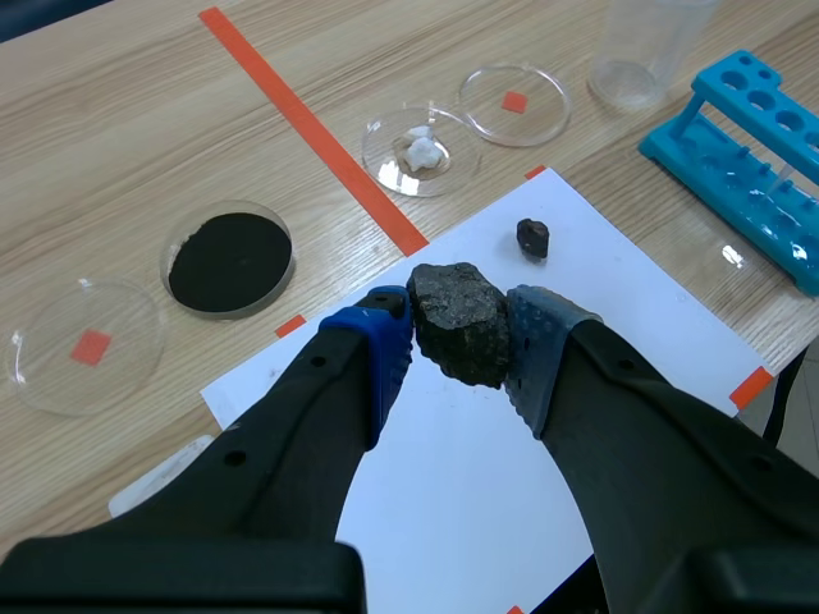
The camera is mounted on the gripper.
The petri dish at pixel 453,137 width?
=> 9.1 centimeters
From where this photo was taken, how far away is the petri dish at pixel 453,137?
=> 40.0 centimeters
